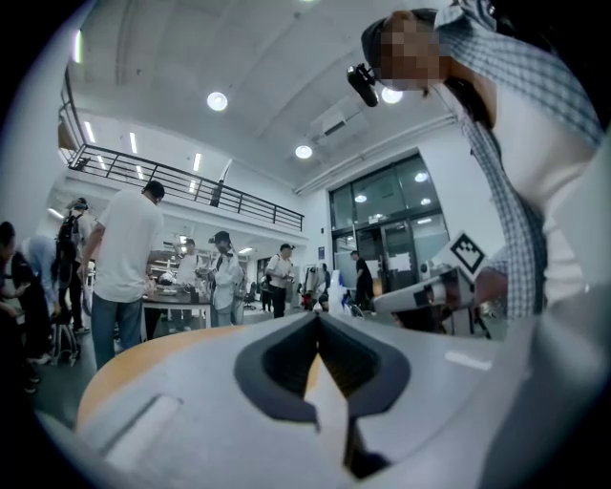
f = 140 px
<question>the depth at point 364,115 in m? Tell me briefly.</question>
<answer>About 2.62 metres.</answer>
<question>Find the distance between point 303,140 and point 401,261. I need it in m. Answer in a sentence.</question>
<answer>I get 3.91 metres.</answer>
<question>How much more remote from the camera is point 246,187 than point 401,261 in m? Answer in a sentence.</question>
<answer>I'd say 0.71 metres.</answer>
